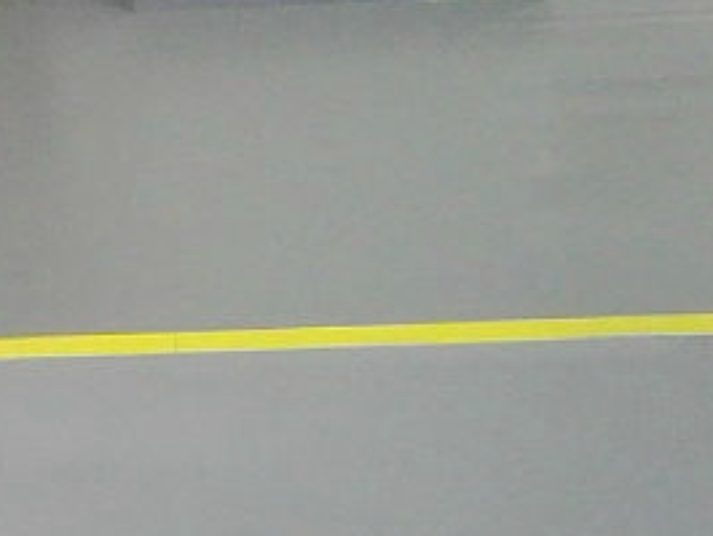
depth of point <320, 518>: 1.48 meters
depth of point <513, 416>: 1.66 meters
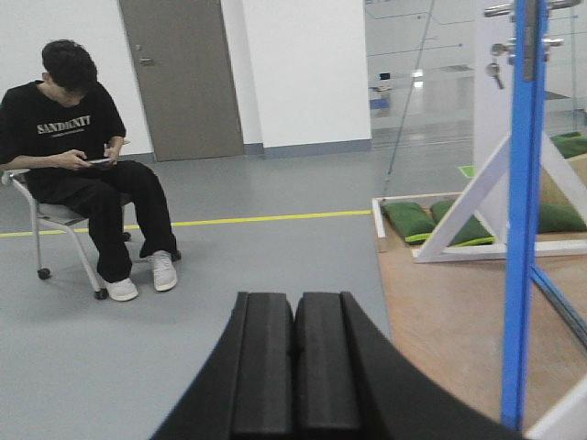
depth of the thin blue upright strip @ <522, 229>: 0.95 meters
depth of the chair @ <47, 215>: 2.07 meters
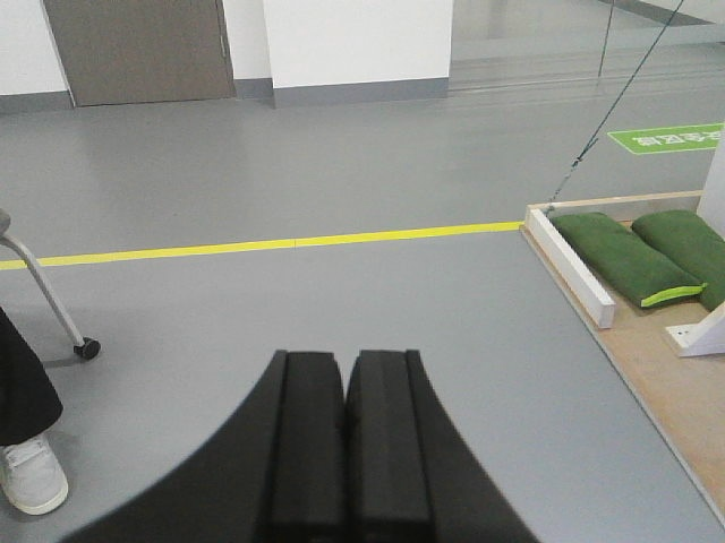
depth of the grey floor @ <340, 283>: 1.65 meters
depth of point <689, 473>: 1.07 meters
